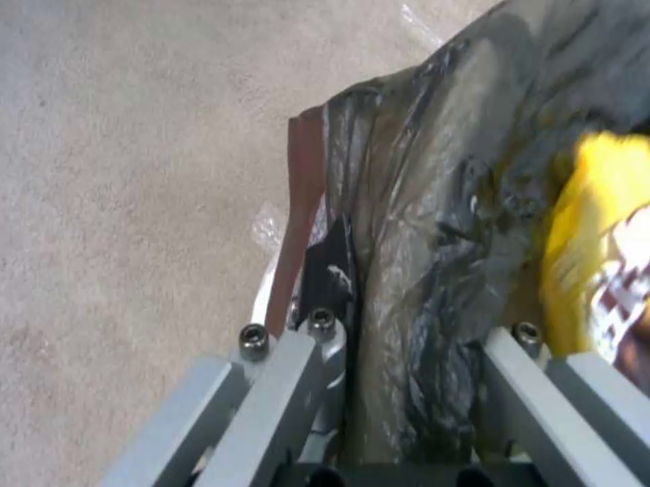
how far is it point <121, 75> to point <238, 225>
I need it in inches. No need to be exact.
8
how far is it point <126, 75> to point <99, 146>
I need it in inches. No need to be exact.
3
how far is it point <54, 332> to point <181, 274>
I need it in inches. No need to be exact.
5
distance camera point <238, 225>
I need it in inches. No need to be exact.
16
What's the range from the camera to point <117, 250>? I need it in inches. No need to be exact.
14
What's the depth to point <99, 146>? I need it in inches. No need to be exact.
15
